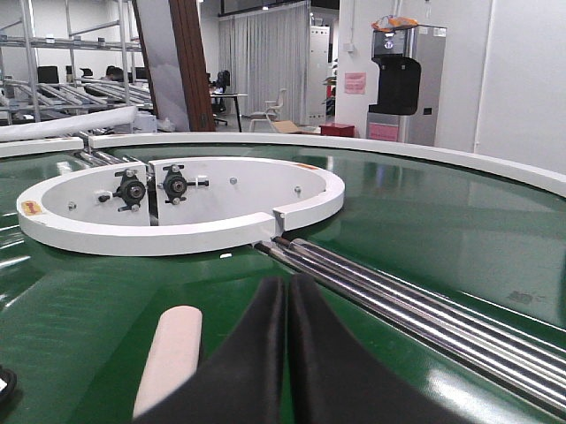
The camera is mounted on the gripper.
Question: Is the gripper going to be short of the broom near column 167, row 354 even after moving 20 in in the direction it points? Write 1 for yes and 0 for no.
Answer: 0

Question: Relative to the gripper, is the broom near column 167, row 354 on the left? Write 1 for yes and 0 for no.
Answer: 1

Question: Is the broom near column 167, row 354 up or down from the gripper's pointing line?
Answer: down

